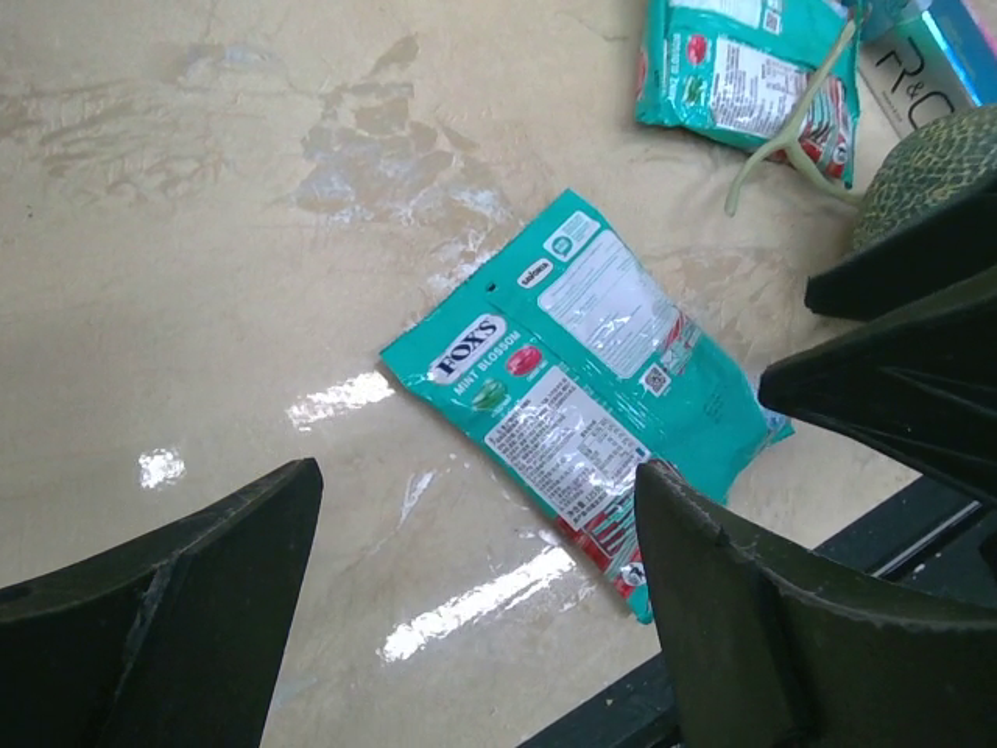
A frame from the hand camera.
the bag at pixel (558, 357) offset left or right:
0.03 meters to the right.
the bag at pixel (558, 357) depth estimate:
0.28 meters.
